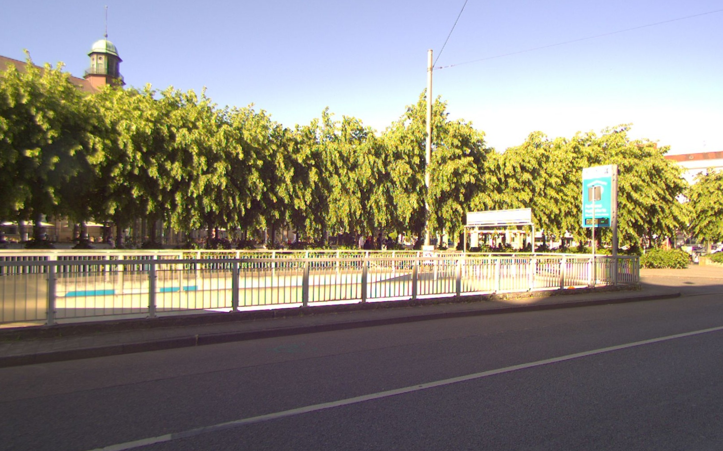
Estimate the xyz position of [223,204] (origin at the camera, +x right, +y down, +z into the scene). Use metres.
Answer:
(-5.96, -0.85, 18.91)

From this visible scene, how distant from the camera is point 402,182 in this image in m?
21.4

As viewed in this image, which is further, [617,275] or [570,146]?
[570,146]

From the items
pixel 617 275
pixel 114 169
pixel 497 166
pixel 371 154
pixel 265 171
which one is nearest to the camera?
pixel 617 275

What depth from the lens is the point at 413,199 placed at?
21139 millimetres

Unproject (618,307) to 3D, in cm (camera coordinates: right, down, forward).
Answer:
(608, 188, 1045)

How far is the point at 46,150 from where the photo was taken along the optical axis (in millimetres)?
15393

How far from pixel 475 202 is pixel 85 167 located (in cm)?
1717

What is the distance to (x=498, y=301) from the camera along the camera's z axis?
10351 millimetres

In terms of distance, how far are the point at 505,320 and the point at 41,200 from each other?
1602 centimetres

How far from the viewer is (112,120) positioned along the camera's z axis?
18.3 m

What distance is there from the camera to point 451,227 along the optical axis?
74.0ft

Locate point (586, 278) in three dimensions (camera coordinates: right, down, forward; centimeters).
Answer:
(686, 155, 1350)

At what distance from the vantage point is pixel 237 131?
19.4m

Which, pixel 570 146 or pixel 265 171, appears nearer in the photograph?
pixel 265 171

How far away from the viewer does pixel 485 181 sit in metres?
23.2

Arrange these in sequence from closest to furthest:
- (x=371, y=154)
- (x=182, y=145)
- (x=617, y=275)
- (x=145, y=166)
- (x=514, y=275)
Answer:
(x=514, y=275), (x=617, y=275), (x=145, y=166), (x=182, y=145), (x=371, y=154)

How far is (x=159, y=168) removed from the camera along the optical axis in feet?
57.5

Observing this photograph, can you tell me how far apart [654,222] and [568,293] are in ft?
63.7

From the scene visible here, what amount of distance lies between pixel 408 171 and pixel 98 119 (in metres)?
13.2

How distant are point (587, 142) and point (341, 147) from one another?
15.3 metres

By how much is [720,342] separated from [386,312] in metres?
5.28

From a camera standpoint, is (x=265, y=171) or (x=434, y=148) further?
(x=434, y=148)
